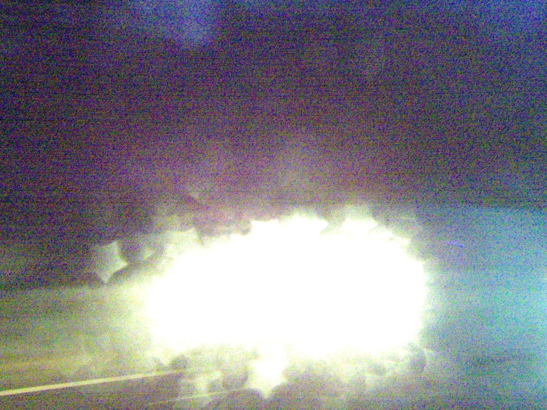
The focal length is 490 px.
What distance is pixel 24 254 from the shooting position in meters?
9.05

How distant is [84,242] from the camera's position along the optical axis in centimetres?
995

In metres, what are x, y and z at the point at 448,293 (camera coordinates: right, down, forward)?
(1.66, 0.81, 4.65)

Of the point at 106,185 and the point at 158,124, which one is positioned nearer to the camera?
the point at 106,185

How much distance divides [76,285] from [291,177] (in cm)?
863

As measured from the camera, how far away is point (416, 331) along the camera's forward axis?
14.4 ft

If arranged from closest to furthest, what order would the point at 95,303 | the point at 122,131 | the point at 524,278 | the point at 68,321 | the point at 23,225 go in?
the point at 524,278 → the point at 68,321 → the point at 95,303 → the point at 23,225 → the point at 122,131

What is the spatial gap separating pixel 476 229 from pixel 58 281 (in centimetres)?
710

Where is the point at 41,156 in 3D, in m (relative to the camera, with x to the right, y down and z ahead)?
(-5.69, -1.14, 11.79)

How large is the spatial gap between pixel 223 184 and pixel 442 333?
9415 millimetres

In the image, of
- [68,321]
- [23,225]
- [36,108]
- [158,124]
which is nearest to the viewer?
[68,321]

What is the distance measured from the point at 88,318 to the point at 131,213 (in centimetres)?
407

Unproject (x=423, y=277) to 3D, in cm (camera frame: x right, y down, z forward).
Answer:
(139, 65, 456)

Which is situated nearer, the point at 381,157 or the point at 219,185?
the point at 219,185

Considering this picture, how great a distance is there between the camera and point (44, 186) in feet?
36.0

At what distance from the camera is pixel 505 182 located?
61.0 feet

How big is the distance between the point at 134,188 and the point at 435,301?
894 centimetres

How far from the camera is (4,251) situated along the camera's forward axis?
8.88m

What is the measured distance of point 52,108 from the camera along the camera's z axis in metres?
11.6

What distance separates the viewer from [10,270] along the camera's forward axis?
8625 mm

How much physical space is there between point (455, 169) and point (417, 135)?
71.1 inches

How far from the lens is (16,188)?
34.5ft

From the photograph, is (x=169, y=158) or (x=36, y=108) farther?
(x=169, y=158)
